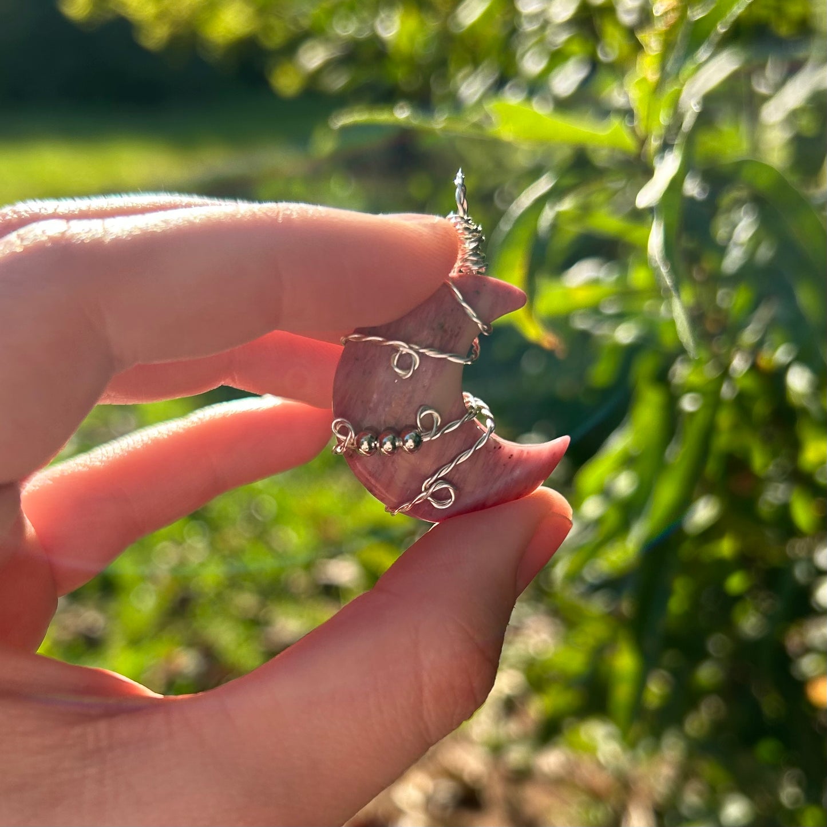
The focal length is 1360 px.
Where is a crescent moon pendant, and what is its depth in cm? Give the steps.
Position in the image: (429, 401)
Edge pixels: (429, 520), (459, 173)
Size in the image = sqrt((459 - 429)**2 + (520 - 173)**2) = 348 px
Real size ~ 4.3 cm
Depth = focal length * real size / size in the image = 1360 * 4.3 / 348 = 16.8 cm
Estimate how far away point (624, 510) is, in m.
0.209
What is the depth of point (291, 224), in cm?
16.8
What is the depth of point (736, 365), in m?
0.210
